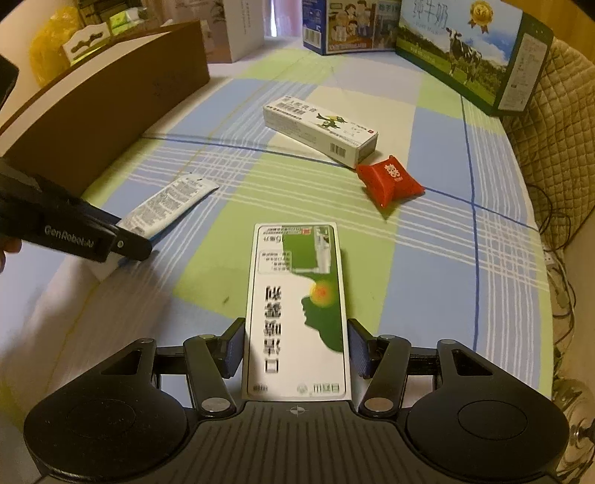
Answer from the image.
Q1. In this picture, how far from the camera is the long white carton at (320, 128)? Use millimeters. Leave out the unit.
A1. 250

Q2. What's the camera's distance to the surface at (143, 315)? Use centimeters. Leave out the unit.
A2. 18.3

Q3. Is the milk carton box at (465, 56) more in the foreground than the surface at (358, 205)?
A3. No.

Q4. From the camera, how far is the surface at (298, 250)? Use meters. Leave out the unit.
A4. 0.149

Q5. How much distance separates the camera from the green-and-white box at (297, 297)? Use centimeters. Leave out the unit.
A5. 13.4

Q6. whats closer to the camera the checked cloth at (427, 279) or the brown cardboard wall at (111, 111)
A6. checked cloth

